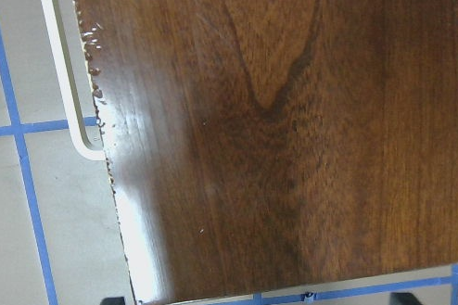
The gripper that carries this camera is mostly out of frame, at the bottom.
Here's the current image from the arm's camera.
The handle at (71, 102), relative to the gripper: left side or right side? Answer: left
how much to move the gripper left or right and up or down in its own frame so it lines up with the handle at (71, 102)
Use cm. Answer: left by 12.0, then up by 7.4
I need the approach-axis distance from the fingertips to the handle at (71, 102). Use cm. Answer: 15.4
